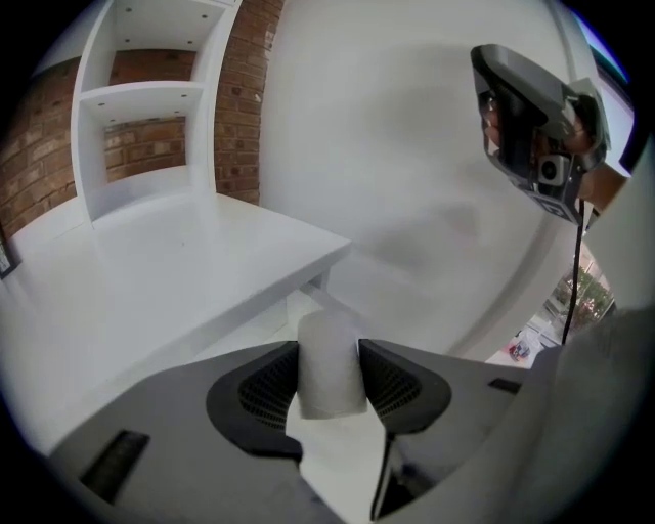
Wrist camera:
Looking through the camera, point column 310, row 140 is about 18 inches away.
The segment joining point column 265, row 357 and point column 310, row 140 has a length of 24 inches.
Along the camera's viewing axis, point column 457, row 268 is 13 inches out.
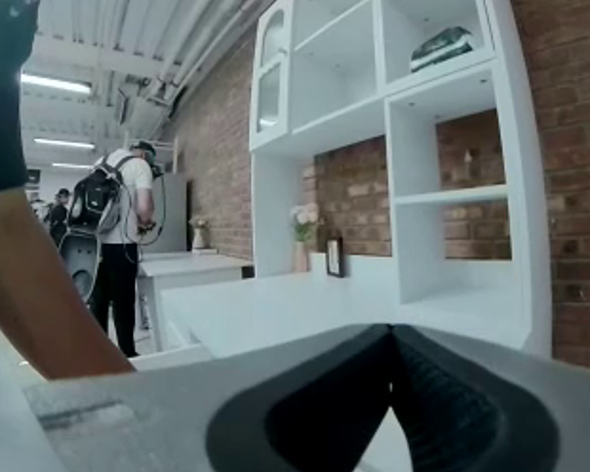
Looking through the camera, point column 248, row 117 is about 82 inches away.
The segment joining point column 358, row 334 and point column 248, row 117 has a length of 86 inches.
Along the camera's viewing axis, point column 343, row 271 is 45 inches out.
